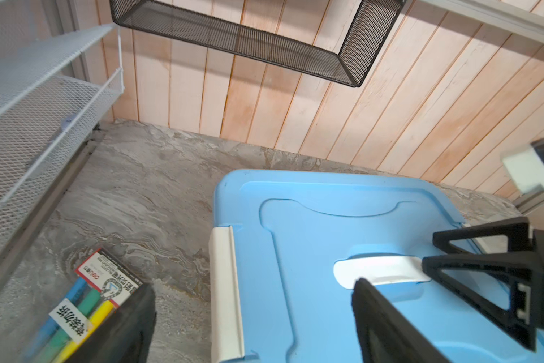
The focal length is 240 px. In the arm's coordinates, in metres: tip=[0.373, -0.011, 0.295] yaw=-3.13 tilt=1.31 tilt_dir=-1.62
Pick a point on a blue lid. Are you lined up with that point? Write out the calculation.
Blue lid: pixel (307, 221)
Spot straight below the gripper: (216, 359)
Offset right in the image ~ 0.086 m
Offset up in the image ~ 0.113 m
Image right, in the arm's axes = (cos(yaw), sin(yaw)) = (cos(-3.13), sin(-3.13)) = (-1.000, -0.012)
Image up, in the arm's axes = (-sin(yaw), cos(yaw)) = (0.012, -1.000)
Move = offset right * image right + offset up * image up = 0.086 * (-1.000, -0.012) + 0.113 * (0.012, -1.000) = (-0.085, -0.114) m
Target = tip + move = (0.373, -0.011) + (-0.085, -0.114) = (0.288, -0.125) m
Length of the move = sqrt((-0.085)**2 + (-0.114)**2) = 0.142 m
Lined up (within 0.02 m)? 0.142 >= 0.02, so no
